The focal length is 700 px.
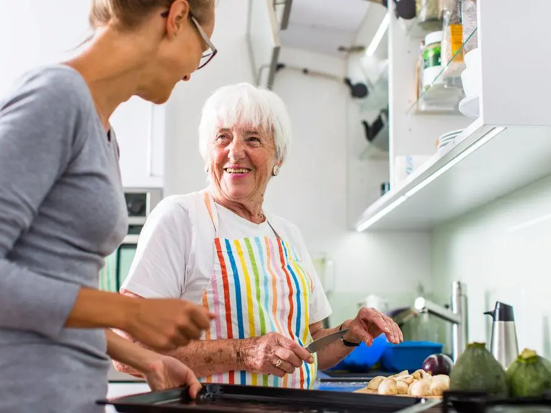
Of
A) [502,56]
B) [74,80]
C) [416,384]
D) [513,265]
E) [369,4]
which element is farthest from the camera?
[369,4]

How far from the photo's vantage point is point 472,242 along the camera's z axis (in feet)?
7.93

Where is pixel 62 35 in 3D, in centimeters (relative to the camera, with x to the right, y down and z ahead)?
(-89, -71, 290)

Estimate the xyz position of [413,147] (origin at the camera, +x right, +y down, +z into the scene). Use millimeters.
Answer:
(441, -190, 2217)

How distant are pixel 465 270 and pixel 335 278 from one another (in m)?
0.65

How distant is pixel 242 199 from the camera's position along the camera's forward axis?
1.61m

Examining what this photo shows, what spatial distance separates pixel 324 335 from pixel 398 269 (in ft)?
4.70

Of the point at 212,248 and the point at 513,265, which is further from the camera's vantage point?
the point at 513,265

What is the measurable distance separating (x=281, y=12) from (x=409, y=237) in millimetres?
1241

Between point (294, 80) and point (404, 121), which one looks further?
point (294, 80)

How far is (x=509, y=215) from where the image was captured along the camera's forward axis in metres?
2.03

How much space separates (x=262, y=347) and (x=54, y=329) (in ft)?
2.15

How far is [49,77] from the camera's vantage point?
2.35ft

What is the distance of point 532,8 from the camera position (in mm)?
1269

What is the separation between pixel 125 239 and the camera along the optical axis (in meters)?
2.62

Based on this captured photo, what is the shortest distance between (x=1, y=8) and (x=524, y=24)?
7.73ft

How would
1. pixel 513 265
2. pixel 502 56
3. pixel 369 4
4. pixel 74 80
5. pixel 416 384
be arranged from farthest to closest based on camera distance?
pixel 369 4, pixel 513 265, pixel 416 384, pixel 502 56, pixel 74 80

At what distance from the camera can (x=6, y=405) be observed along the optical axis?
0.72 meters

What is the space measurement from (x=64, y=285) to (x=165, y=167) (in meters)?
2.21

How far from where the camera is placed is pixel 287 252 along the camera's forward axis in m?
1.62

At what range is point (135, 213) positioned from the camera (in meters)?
2.71

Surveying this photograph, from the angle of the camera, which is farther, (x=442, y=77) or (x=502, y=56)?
(x=442, y=77)

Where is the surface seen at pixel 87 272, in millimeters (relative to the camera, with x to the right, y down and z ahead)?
(-213, 75, 790)
